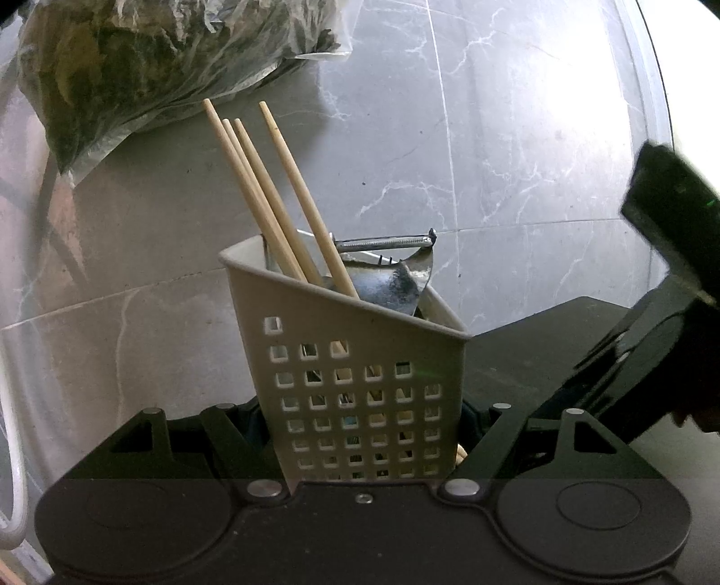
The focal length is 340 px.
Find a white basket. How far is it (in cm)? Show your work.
Pixel: (383, 423)
Opposite edges: (248, 360), (463, 355)
Apparent size = √((463 - 248)² + (360 - 355)²) = 215 px
True size ≈ 6.8 cm
Distance = focal length × true size / apparent size = 340 × 6.8 / 215 = 10.8 cm
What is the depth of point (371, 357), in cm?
10.1
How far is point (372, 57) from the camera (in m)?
0.29
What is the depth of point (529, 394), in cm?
29.2
